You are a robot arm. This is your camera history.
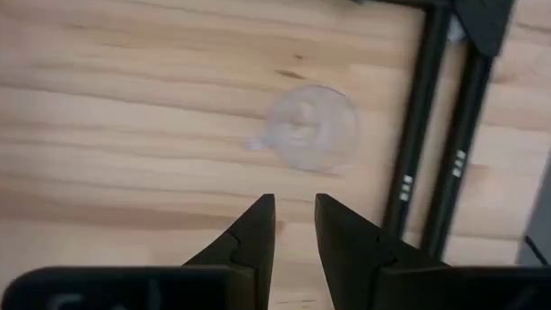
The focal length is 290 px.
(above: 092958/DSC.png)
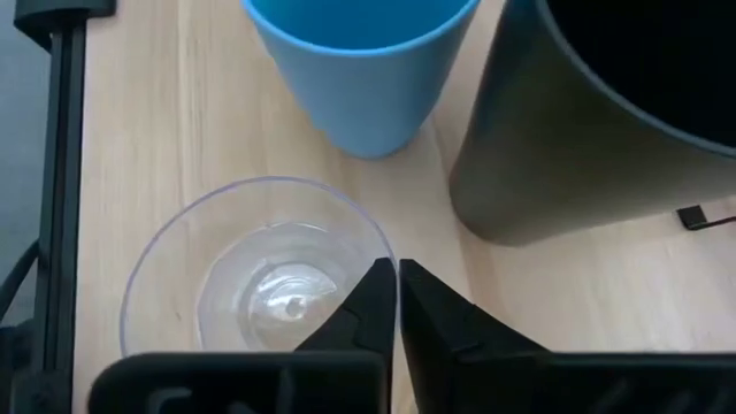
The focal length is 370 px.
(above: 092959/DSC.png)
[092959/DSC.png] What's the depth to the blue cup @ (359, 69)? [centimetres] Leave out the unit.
10.7
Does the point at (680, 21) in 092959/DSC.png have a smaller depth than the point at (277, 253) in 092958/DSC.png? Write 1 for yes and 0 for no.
1
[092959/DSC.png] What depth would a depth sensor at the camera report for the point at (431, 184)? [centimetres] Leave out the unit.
19.7
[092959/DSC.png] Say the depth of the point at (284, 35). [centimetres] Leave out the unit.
10.4
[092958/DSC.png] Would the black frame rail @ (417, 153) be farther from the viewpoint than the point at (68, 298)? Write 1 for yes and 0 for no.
1
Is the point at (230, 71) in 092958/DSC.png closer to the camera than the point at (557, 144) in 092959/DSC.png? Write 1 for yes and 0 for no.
0
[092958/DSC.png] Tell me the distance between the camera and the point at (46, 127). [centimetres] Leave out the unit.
30.2
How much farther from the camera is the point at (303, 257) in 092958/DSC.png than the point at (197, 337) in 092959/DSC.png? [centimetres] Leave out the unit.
17.5
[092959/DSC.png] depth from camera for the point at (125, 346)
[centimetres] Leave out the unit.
17.4
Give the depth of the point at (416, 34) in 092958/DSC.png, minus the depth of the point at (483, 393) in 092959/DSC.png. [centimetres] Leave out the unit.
25.7
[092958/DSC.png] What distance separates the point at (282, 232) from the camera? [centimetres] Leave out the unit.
34.1
